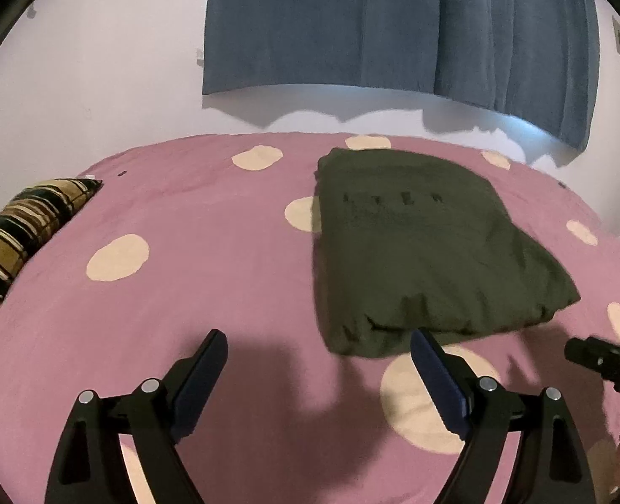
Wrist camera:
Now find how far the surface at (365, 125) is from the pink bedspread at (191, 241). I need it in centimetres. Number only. 69.5
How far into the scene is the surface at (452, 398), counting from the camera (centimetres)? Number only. 6.5
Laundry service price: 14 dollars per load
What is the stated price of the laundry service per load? The laundry service costs 14 dollars per load.
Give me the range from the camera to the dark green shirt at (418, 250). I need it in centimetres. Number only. 20.2
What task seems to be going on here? The robot or gripper seems to be folding a dark green garment on a bed.
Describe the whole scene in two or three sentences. A dark green piece of clothing, partly folded, lies on a pink bedspread with cream spots. Black gripper fingers reach in from the bottom of the view, and part of a striped pillow shows at the left. Behind the bed are a pale wall and a blue-grey curtain.
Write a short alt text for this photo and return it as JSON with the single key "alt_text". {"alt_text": "Black robot gripper fingers over a pink spotted bedspread with a dark green garment lying on it"}
